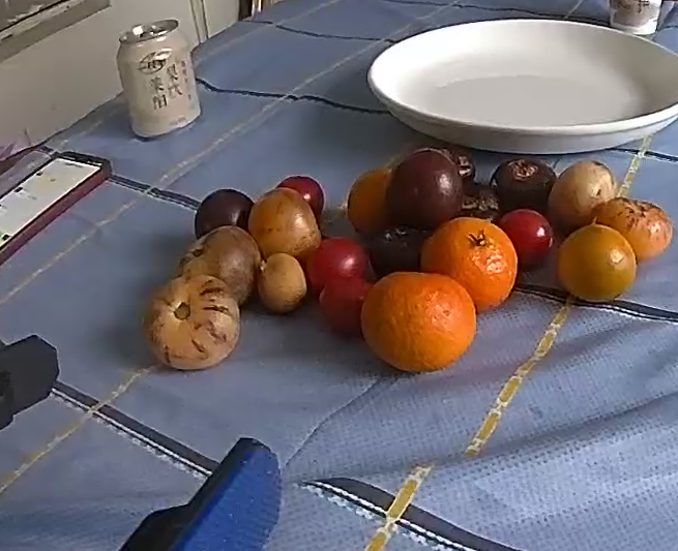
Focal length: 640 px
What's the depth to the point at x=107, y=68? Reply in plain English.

The camera's distance to the point at x=107, y=68 comes out to 150.3 centimetres.

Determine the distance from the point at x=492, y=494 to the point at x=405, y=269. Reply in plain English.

From the point at x=492, y=494 to the point at x=405, y=269 it is 14.2 centimetres.

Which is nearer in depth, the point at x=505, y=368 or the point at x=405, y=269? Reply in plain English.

In the comparison between the point at x=505, y=368 and the point at x=405, y=269, the closer to the camera is the point at x=505, y=368.

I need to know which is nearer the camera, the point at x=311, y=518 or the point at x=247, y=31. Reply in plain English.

Of the point at x=311, y=518 and the point at x=247, y=31, the camera is closer to the point at x=311, y=518.

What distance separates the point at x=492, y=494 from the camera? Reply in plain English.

The point at x=492, y=494 is at a depth of 19.9 centimetres.

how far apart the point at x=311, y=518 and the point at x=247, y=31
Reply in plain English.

distance from the point at x=311, y=518 to the point at x=247, y=31 is roughly 64.6 centimetres

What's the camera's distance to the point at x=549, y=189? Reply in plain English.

Seen from the camera, the point at x=549, y=189 lies at a depth of 35.0 centimetres.

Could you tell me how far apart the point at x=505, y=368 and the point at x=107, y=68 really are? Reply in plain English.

The Euclidean distance from the point at x=505, y=368 to the point at x=107, y=68 measures 152.0 centimetres.

